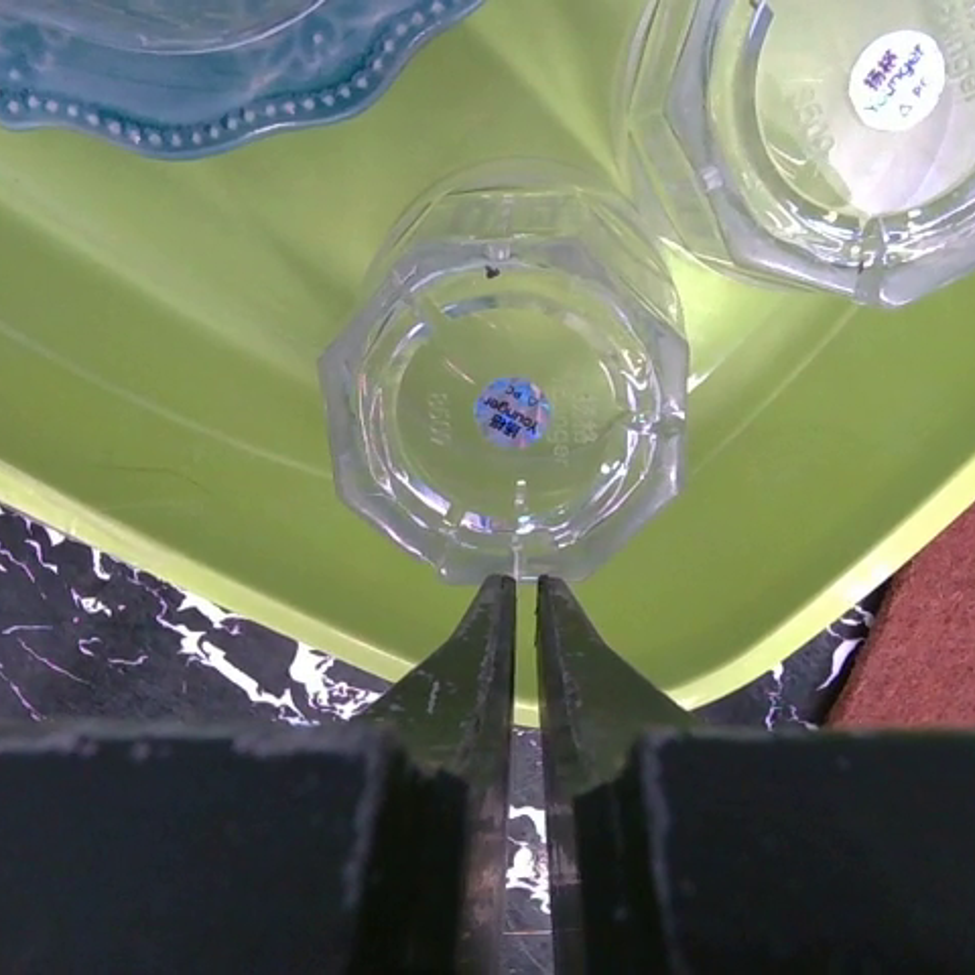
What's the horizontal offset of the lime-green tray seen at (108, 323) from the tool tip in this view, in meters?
Left 0.107 m.
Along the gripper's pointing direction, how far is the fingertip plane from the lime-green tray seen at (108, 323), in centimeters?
8.1 cm.
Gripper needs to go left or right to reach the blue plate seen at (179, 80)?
Left.
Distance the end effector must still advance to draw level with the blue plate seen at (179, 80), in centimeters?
9.9 cm.
